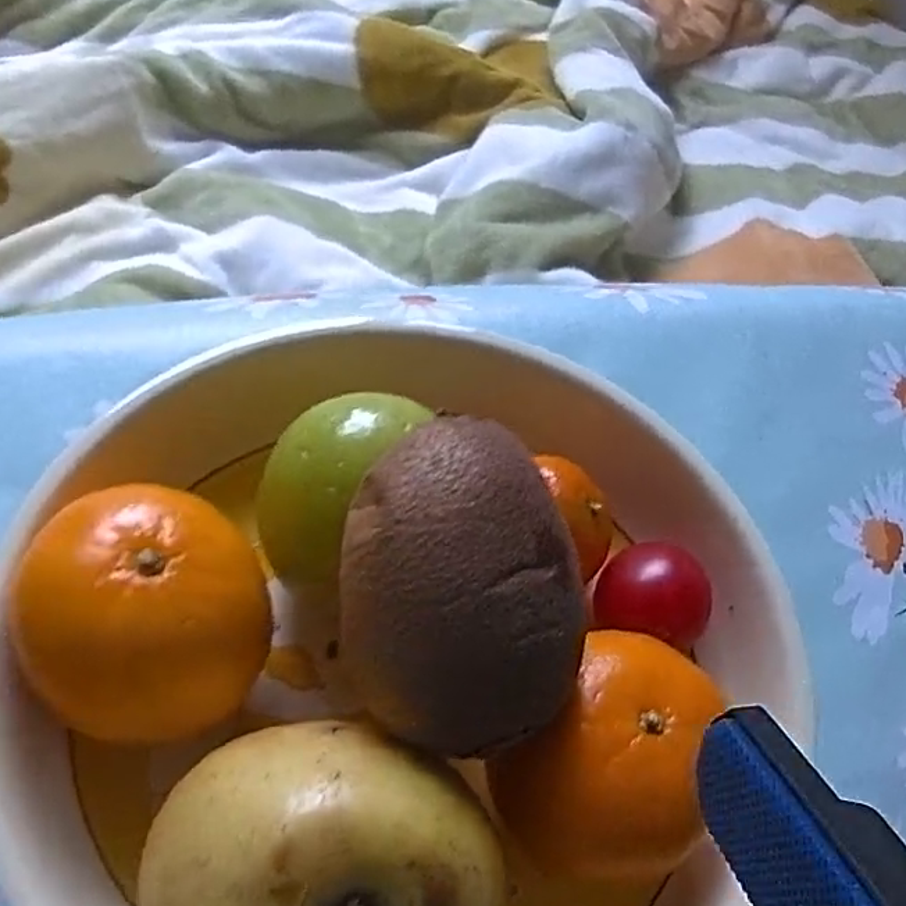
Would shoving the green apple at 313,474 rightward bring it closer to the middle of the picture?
yes
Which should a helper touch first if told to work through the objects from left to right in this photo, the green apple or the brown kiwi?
the green apple
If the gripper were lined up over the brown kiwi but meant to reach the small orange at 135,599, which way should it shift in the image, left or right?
left
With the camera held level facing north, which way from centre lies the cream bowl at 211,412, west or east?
west
